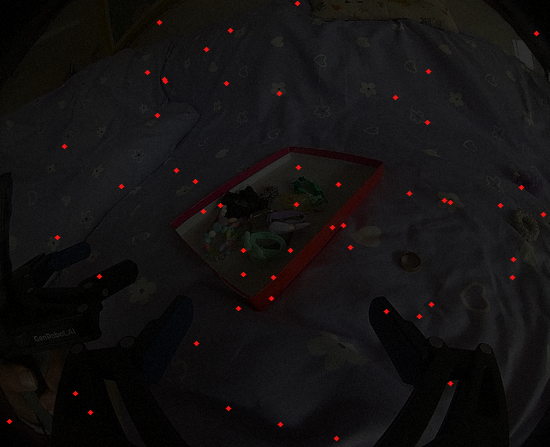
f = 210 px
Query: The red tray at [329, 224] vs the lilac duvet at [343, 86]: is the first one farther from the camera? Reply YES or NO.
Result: NO
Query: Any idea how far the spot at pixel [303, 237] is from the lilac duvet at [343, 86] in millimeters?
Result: Roughly 430 mm
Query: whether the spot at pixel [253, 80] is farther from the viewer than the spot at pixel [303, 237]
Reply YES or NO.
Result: YES
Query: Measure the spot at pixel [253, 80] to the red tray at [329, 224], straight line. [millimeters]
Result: Roughly 525 mm
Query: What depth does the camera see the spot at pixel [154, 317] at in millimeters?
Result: Roughly 190 mm
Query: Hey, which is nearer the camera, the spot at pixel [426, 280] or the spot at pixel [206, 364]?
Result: The spot at pixel [206, 364]
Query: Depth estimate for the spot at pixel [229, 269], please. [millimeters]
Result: Roughly 238 mm
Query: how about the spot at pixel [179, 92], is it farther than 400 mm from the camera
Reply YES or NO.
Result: YES
